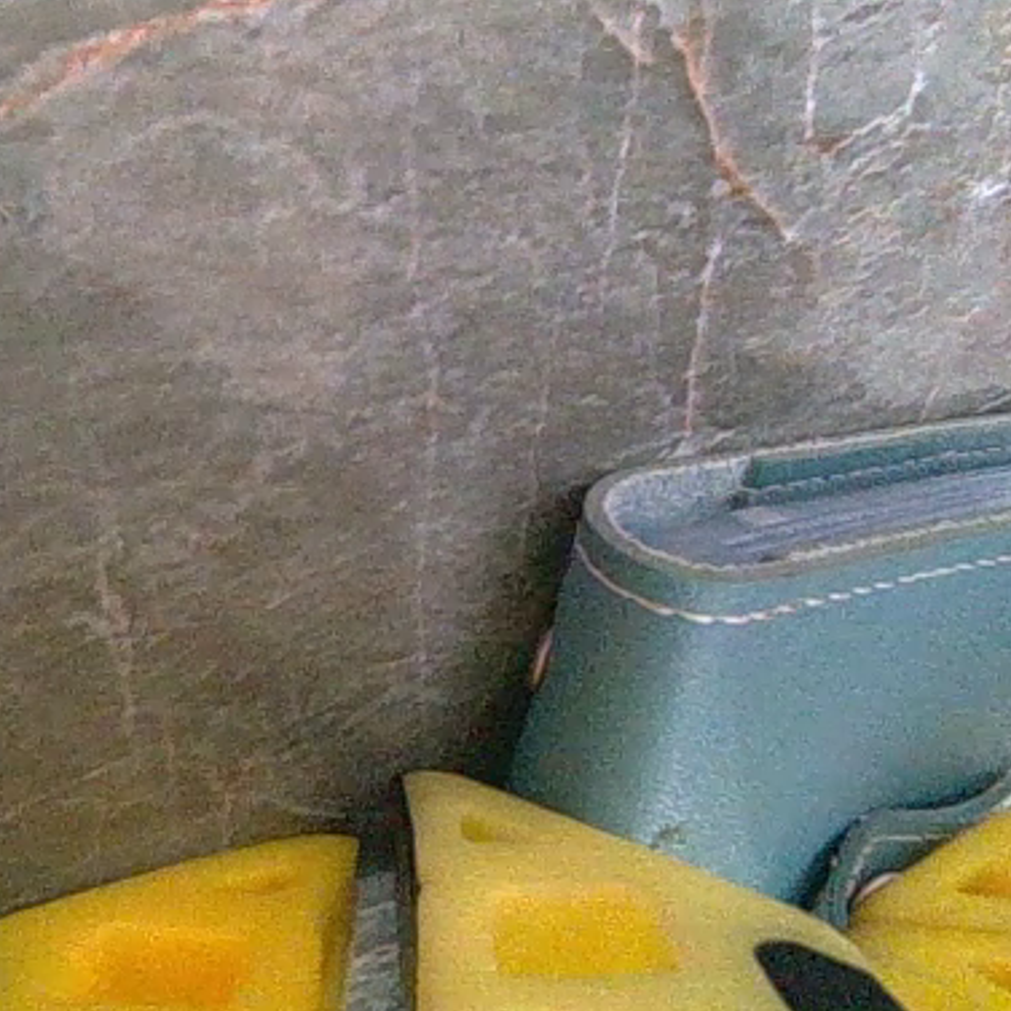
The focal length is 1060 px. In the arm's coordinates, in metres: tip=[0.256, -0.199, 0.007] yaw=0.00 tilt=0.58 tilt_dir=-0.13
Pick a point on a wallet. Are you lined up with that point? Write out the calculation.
Wallet: pixel (811, 644)
Going straight down, the gripper lands at: (368, 830)
Offset right in the image ≈ 0.030 m
Offset up in the image ≈ 0.021 m
Image right, in the arm's axes = (cos(yaw), sin(yaw)) = (cos(0.00), sin(0.00)) = (1.000, 0.000)
Image up, in the arm's axes = (-sin(yaw), cos(yaw)) = (0.000, 1.000)
Move = offset right × image right + offset up × image up = 0.030 × (1.000, 0.000) + 0.021 × (0.000, 1.000) = (0.030, 0.021) m
Target = tip + move = (0.256, -0.199) + (0.030, 0.021) = (0.286, -0.178) m
Length of the move = √(0.030² + 0.021²) = 0.037 m
Lined up (within 0.02 m)? 0.037 ≥ 0.02, so no
